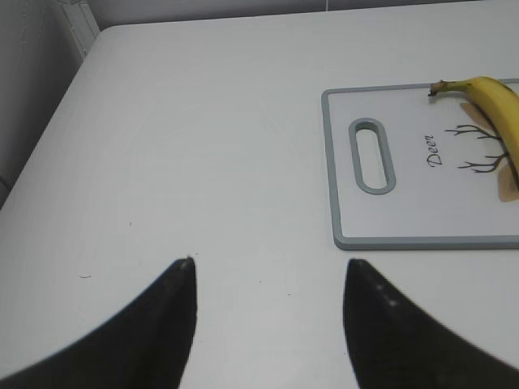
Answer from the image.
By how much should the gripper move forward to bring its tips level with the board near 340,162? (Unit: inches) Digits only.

12.5

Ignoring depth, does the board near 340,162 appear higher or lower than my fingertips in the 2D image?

higher

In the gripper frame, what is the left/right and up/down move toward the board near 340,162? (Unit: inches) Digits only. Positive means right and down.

3.3, 2.4

